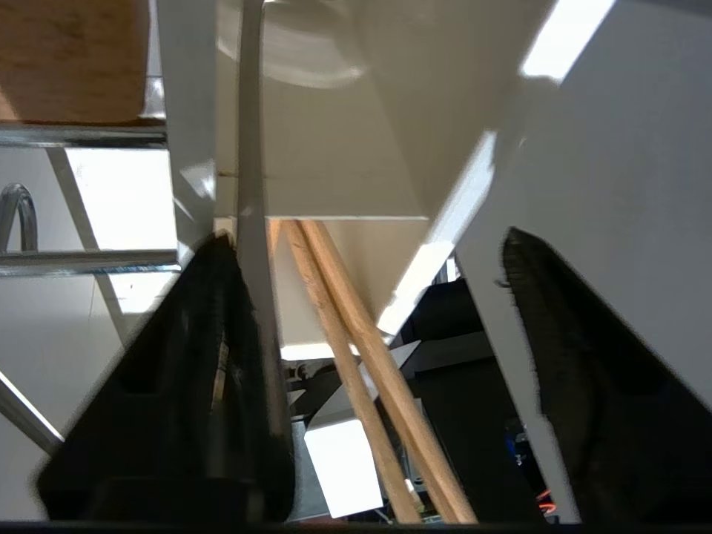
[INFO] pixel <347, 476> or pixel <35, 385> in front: Pixel <347, 476>
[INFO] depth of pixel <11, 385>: 48.4 centimeters
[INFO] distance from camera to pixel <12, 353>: 49.5 centimeters
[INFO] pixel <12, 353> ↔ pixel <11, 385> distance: 3.4 centimeters
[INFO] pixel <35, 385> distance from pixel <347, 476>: 38.8 centimeters
